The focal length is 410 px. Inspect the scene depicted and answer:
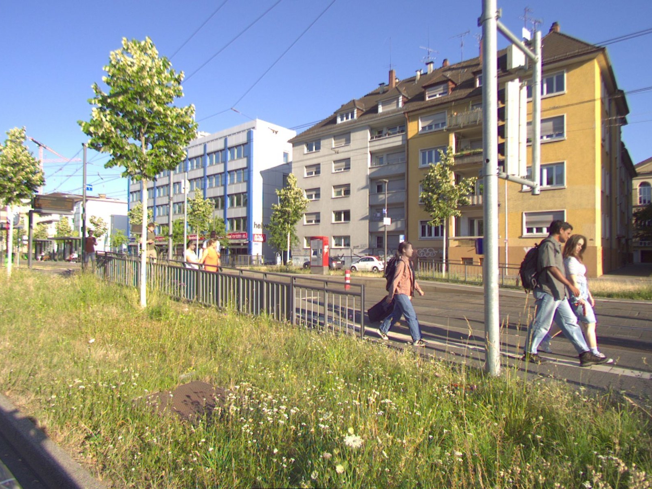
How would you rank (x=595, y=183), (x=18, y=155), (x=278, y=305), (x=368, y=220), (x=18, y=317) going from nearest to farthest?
(x=278, y=305)
(x=18, y=317)
(x=18, y=155)
(x=595, y=183)
(x=368, y=220)

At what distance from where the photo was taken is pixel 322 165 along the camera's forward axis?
46.6 meters

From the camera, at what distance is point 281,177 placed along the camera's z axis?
58.8m

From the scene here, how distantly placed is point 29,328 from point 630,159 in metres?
57.7

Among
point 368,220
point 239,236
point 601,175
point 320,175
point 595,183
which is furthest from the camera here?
point 239,236

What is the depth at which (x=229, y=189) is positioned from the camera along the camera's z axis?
187 feet

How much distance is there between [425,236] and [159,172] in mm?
33528

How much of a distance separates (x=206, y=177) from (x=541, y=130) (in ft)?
194

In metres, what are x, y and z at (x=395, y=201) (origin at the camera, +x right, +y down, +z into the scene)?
(6.86, -4.14, 40.86)

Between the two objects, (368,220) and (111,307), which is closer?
(111,307)

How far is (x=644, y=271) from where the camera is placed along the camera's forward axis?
34085 millimetres

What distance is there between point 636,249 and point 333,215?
5264 cm

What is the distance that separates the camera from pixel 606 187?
109 feet

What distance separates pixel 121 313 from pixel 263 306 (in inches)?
116

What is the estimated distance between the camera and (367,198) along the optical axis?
4277 centimetres

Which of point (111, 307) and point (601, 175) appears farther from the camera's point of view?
point (601, 175)

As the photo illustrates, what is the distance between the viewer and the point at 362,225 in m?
43.1

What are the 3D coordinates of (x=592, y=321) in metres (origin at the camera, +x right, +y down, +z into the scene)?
(3.48, 0.98, 5.62)

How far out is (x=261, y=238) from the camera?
182ft

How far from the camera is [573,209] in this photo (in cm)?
2950

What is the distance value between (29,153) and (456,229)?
105 ft

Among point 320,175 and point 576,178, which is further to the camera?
point 320,175

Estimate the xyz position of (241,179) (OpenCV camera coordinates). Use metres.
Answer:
(-11.70, -8.75, 55.58)
